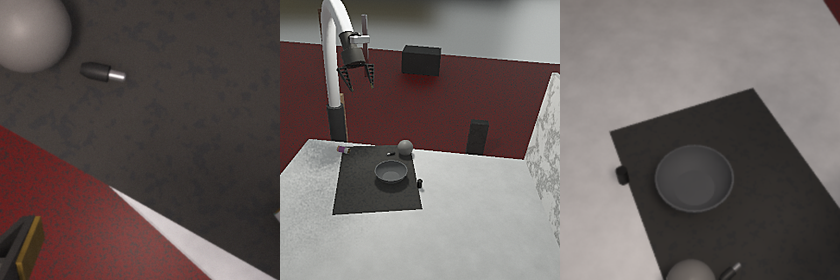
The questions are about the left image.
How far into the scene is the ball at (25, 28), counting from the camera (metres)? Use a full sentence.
The depth of the ball at (25, 28) is 0.400 m.
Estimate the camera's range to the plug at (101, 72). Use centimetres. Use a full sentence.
The plug at (101, 72) is at a depth of 44.4 cm.
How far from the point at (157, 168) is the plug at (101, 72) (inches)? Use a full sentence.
The plug at (101, 72) and the point at (157, 168) are 3.5 in apart.
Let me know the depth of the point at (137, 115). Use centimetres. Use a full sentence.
In camera coordinates, the point at (137, 115) has a depth of 45.1 cm.
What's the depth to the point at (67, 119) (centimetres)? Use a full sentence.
The point at (67, 119) sits 45.5 cm from the camera.
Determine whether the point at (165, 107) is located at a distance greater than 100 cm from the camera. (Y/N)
N
